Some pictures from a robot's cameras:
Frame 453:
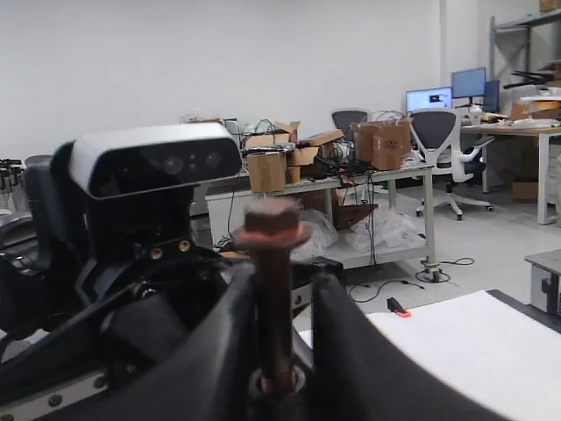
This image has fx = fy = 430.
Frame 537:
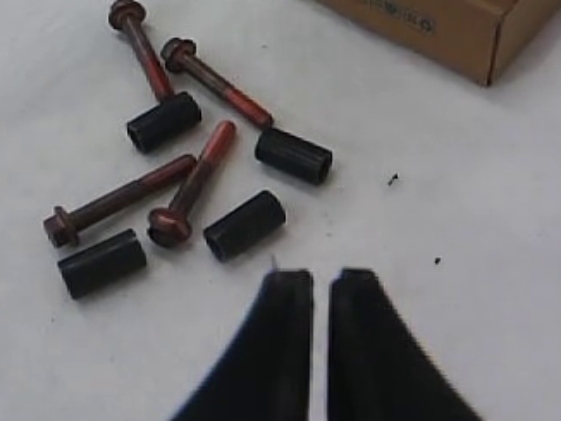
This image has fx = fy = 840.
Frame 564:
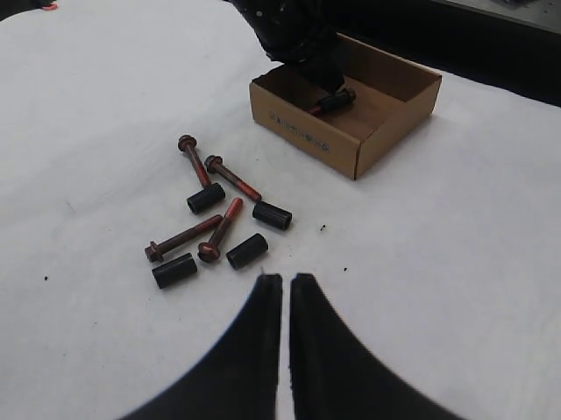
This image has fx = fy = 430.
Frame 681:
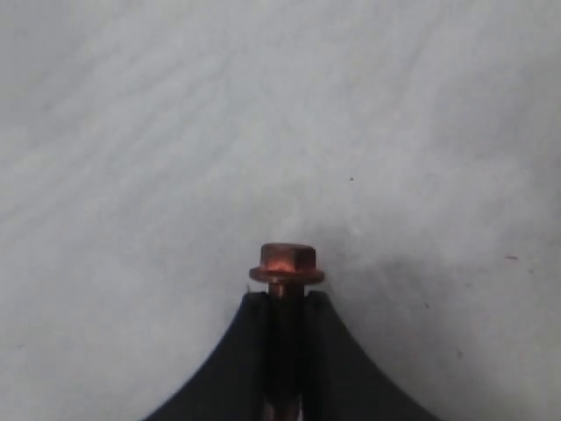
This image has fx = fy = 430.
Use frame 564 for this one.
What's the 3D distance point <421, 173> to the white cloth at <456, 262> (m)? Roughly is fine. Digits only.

0.1

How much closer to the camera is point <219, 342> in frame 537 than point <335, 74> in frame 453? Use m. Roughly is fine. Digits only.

3.4

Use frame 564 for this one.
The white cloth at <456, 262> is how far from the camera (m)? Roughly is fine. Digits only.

0.4

